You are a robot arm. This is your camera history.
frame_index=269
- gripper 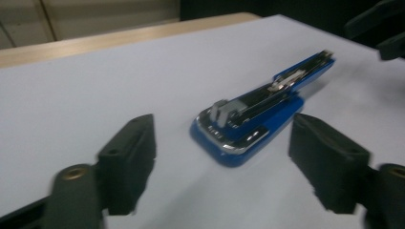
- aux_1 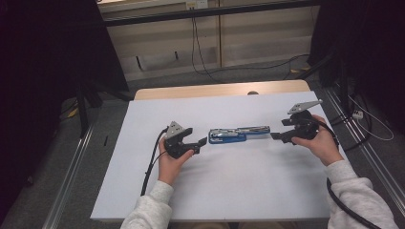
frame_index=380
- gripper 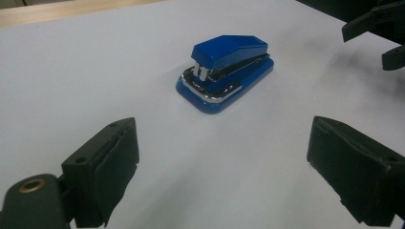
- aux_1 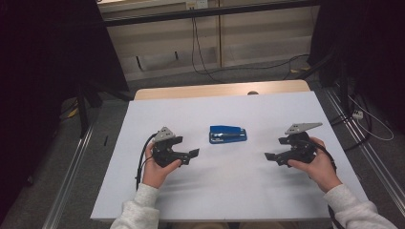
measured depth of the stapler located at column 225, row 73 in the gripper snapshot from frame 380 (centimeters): 21
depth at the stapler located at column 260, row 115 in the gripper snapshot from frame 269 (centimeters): 19
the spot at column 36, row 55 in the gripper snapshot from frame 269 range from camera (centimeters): 28
